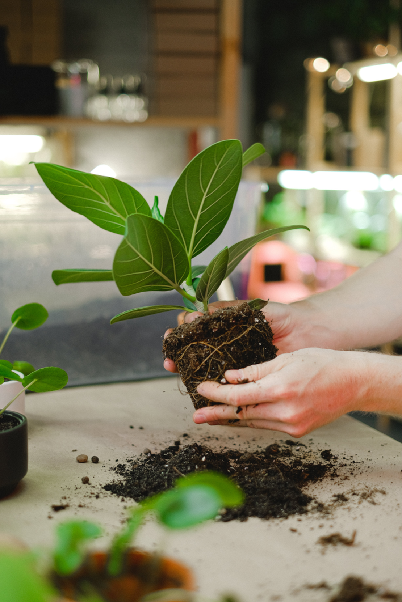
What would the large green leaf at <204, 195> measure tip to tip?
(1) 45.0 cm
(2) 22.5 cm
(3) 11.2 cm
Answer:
3
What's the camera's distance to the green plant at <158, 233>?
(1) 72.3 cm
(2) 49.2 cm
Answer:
1
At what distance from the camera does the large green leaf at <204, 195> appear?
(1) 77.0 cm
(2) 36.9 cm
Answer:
1
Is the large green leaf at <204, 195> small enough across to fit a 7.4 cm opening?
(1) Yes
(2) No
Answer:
1
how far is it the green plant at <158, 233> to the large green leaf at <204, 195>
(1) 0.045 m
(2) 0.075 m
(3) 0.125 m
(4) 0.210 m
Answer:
2
